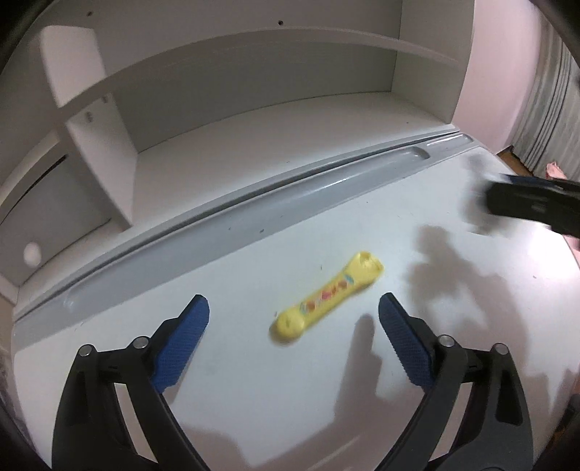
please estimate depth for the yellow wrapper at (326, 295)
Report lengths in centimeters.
Estimated at 12.4 cm.
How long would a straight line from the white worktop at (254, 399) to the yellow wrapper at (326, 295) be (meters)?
Best guess: 0.073 m.
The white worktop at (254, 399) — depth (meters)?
0.096 m or so.
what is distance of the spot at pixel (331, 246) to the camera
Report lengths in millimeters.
The depth is 152 mm.
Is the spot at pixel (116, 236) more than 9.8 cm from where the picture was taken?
yes
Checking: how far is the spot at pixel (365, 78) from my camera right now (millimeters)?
336 mm from the camera.
